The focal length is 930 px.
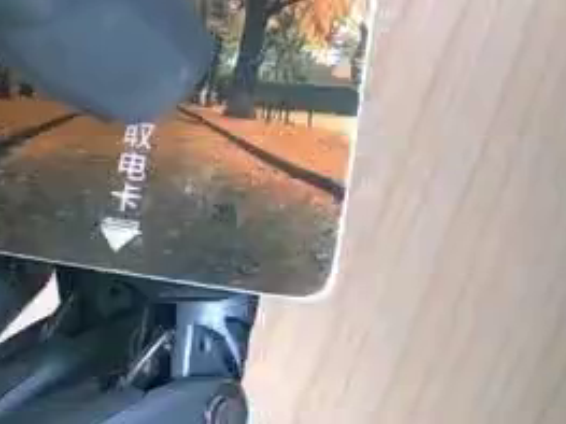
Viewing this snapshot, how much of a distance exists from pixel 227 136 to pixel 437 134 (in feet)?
0.383

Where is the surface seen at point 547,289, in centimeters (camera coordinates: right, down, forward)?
(6.6, 2.0, 24.5)

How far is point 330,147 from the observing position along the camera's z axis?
0.119 metres

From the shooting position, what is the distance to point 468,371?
0.233 meters

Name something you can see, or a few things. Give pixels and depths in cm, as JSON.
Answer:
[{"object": "card", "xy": [298, 11], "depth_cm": 12.2}]

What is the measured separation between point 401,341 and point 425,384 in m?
0.013

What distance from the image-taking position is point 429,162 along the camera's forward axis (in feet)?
0.745

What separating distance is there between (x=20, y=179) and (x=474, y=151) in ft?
0.456

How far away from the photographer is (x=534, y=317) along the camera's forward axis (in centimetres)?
24.3

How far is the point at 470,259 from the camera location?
23.3 cm

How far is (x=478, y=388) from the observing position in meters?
0.234

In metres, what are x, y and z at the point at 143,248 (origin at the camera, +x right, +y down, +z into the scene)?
(-0.018, 0.005, 0.119)

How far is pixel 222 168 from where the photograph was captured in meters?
0.119

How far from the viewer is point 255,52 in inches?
4.77
